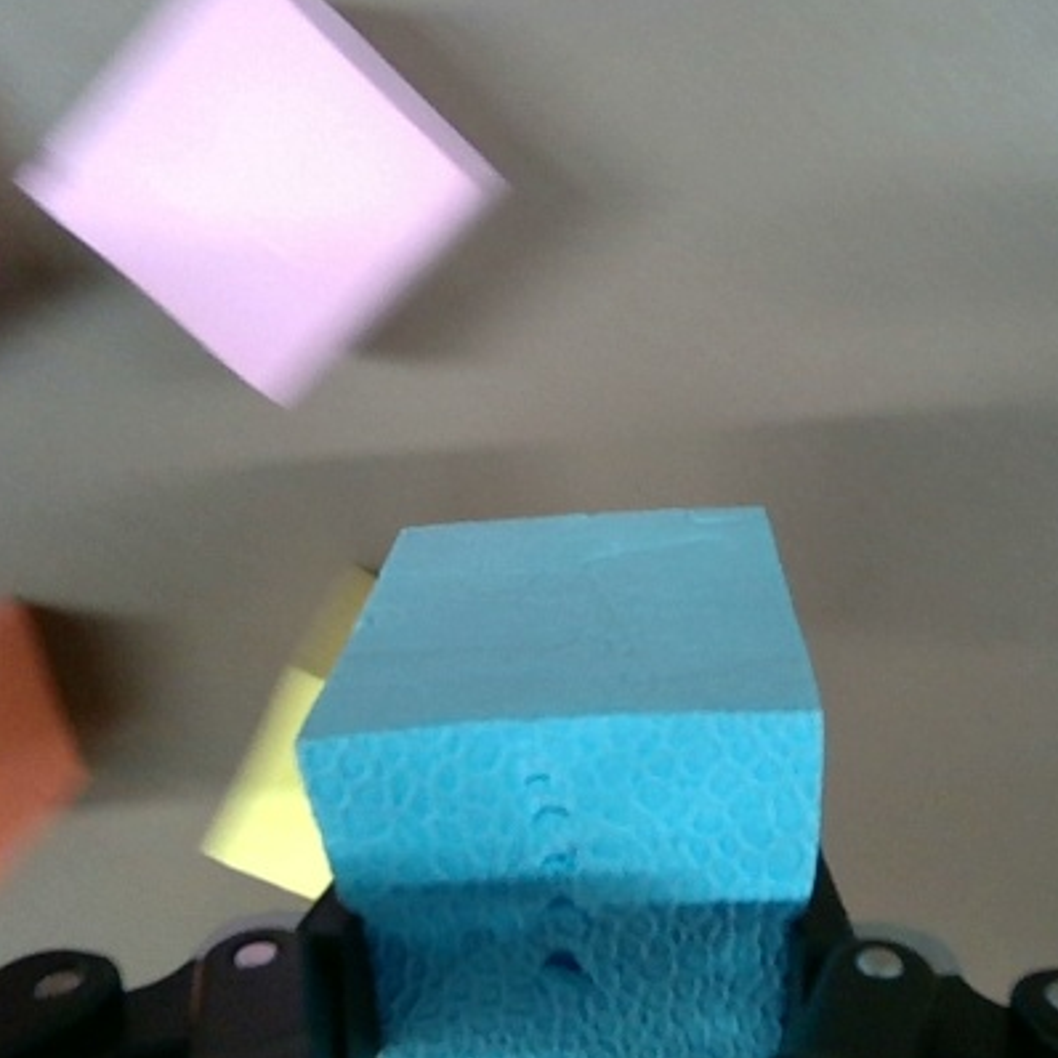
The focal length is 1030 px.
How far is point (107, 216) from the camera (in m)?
0.200
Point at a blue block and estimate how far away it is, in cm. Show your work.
Pixel: (559, 750)
Edge pixels: (320, 823), (817, 801)
Size in the image = √((817 - 320)² + (823 - 801)²) = 497 px
True size ≈ 5.8 cm
Distance from the camera = focal length · true size / size in the image = 1030 · 5.8 / 497 = 12.0 cm
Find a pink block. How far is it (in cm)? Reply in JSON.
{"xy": [245, 163], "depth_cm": 19.8}
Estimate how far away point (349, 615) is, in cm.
28.6
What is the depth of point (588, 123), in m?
0.253
